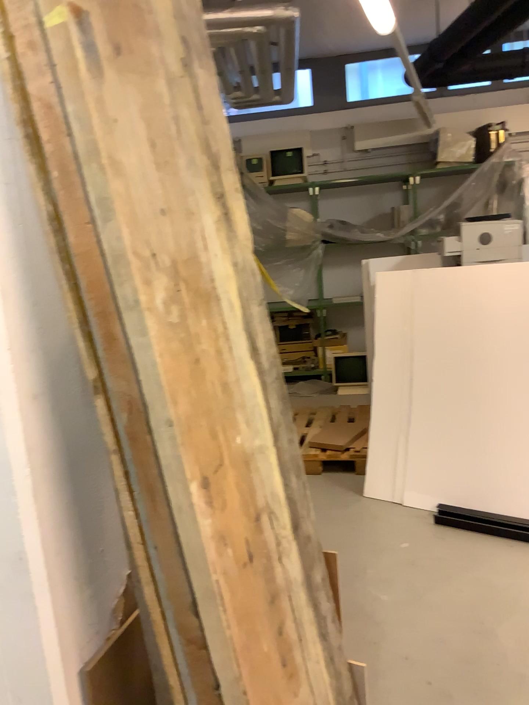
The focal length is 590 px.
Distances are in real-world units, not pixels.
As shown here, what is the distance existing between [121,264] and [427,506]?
2869 millimetres

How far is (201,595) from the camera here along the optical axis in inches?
40.9

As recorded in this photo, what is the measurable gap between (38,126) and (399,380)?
2.90m

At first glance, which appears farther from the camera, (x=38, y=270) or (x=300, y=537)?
(x=300, y=537)

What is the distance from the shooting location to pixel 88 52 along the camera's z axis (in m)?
0.96

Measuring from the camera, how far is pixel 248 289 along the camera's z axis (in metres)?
1.35

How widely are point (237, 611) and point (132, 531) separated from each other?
0.24 m

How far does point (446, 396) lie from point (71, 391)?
2591 mm

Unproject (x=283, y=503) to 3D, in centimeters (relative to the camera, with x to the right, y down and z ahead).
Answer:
(5, 36, 132)

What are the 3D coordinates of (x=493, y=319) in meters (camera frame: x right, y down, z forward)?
(1.27, -0.14, 3.23)

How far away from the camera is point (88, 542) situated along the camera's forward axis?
1.35m

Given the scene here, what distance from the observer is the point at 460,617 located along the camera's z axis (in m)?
2.37

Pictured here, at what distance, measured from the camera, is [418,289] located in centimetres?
349

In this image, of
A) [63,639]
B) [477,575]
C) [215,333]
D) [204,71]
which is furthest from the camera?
[477,575]

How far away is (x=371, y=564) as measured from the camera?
9.22ft

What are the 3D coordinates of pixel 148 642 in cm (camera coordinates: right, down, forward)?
(-27, 71, 140)

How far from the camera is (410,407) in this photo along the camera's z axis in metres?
3.51

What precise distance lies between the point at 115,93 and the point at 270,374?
0.72m

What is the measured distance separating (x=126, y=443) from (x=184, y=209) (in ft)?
1.49

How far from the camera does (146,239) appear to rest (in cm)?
100

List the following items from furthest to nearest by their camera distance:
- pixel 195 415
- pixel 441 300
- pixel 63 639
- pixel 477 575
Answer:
1. pixel 441 300
2. pixel 477 575
3. pixel 63 639
4. pixel 195 415

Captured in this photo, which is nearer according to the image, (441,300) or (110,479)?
(110,479)
